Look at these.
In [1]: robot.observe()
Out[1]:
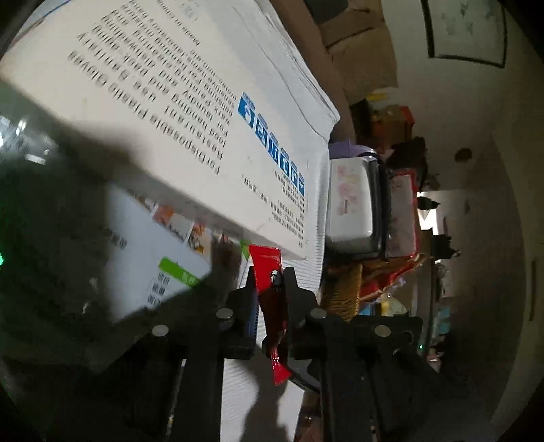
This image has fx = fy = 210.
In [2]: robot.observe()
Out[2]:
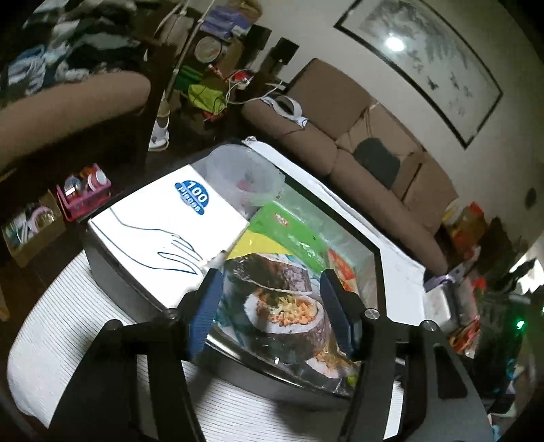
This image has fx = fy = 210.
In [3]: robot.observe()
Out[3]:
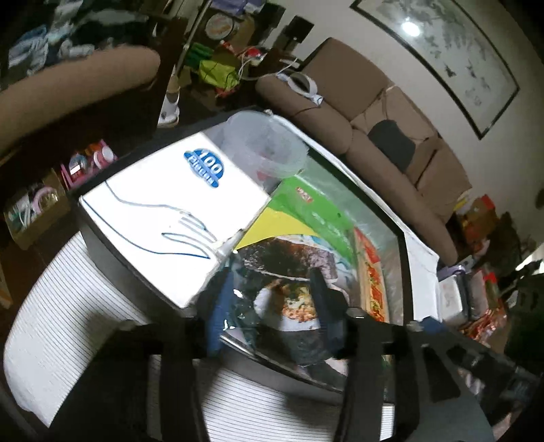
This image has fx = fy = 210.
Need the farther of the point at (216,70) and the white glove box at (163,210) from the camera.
the point at (216,70)

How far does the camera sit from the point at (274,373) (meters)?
0.110 m

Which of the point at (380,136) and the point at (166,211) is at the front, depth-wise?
the point at (166,211)

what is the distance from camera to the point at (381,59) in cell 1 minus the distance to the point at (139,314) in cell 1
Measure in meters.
0.869 m

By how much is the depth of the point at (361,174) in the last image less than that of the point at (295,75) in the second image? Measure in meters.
0.422 m

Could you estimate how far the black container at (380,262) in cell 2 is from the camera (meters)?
0.317 m

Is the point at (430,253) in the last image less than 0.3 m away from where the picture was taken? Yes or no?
no

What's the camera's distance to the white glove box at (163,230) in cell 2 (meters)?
0.155 m

